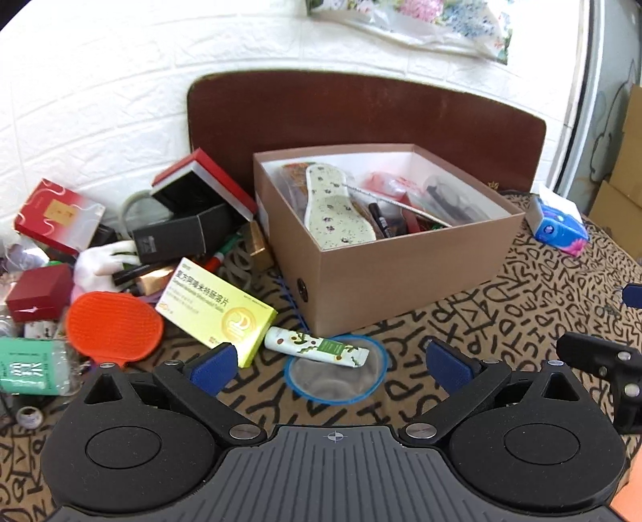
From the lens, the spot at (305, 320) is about 0.325 m away.
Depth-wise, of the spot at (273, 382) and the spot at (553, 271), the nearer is the spot at (273, 382).
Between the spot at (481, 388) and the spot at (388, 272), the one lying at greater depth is the spot at (388, 272).
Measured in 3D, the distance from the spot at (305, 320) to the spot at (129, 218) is 0.326 m.
